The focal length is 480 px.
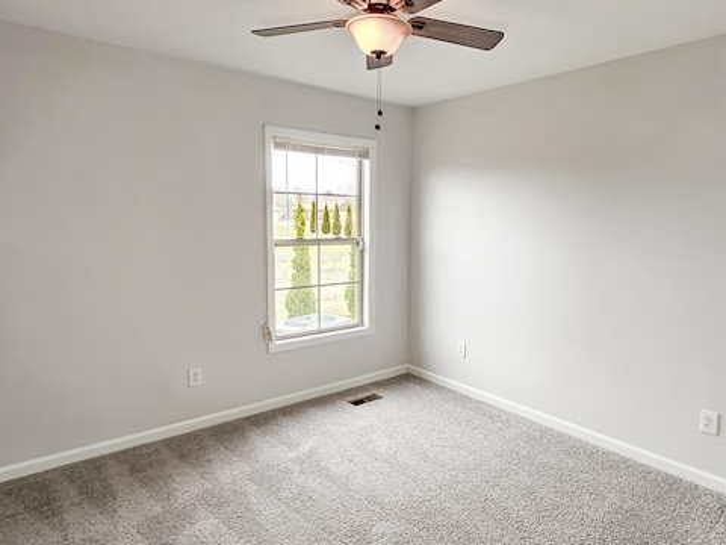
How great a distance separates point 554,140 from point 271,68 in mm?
1927

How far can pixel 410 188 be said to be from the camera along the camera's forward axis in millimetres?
4304

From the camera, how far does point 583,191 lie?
301cm

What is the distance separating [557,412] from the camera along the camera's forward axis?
3.23m

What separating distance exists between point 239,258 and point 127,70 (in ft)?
4.24

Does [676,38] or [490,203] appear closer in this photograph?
[676,38]

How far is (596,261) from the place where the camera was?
295 cm

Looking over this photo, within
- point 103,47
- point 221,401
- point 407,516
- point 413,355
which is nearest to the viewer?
point 407,516

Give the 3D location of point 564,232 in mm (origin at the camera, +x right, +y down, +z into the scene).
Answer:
(1345, -266, 3117)

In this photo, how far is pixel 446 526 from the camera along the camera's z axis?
2.23 metres

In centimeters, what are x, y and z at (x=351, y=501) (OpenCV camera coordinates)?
(-5, 116, 245)

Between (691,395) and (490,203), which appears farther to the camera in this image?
(490,203)

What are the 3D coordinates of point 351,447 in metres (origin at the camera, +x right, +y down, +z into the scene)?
(-0.06, 1.09, 3.02)

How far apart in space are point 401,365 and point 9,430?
281cm

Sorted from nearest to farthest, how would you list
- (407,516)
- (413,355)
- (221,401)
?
(407,516)
(221,401)
(413,355)

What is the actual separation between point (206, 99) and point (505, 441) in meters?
2.93

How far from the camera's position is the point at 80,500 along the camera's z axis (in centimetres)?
252

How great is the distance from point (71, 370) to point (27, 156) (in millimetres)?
1179

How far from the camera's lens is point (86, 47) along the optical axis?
2.79 m

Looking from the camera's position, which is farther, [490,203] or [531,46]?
[490,203]

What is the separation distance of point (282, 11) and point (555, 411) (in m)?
2.92

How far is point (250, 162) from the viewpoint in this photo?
11.2ft

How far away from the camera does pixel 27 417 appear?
9.06 feet
